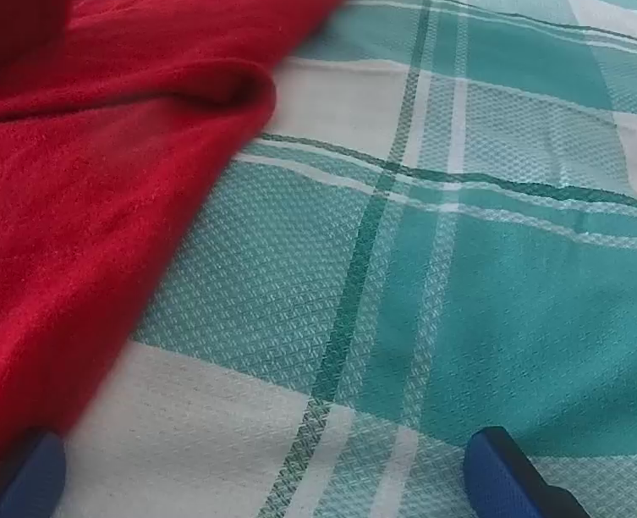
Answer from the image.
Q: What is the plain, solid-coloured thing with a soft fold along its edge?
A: It is a piece of soft red fabric, possibly a garment or a blanket.
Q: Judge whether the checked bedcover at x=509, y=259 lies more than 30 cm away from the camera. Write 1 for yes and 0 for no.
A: 0
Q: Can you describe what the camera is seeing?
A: The camera looks down at a checked cloth in teal, green and white, with a piece of plain red fabric lying over the left side. The red fabric has a fold near its edge. Two dark blue gripper fingertips show at the bottom of the view.
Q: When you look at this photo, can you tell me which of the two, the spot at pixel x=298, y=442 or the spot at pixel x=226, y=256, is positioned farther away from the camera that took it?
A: the spot at pixel x=226, y=256
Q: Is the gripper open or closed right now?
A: It is open.
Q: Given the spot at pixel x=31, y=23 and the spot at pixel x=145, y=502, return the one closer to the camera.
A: the spot at pixel x=145, y=502
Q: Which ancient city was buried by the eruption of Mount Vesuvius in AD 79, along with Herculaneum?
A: Pompeii was buried by that eruption.
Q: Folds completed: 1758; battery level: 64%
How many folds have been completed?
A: 1758 folds have been completed.
